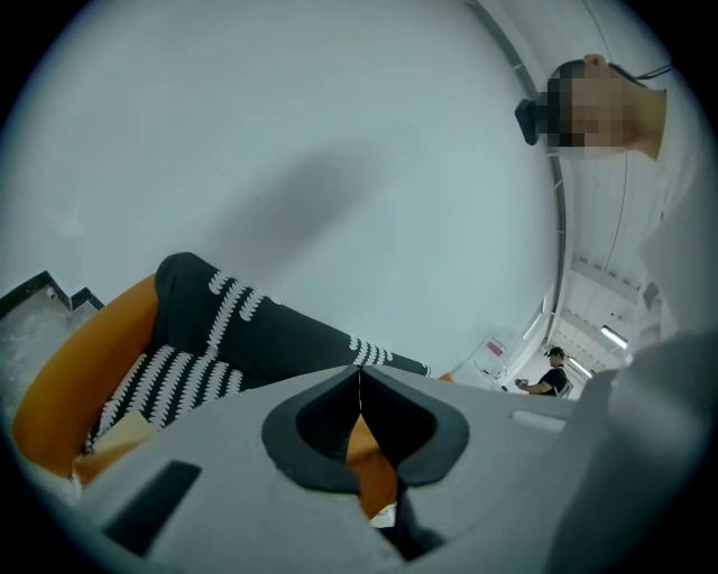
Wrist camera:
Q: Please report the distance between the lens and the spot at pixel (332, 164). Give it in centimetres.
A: 48.2 centimetres
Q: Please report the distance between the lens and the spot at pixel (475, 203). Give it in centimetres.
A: 72.6 centimetres
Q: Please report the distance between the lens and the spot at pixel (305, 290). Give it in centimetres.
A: 62.9 centimetres
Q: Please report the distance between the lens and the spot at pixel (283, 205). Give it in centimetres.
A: 48.9 centimetres
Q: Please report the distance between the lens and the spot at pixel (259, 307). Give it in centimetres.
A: 54.4 centimetres
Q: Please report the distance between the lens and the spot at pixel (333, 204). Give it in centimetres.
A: 53.9 centimetres
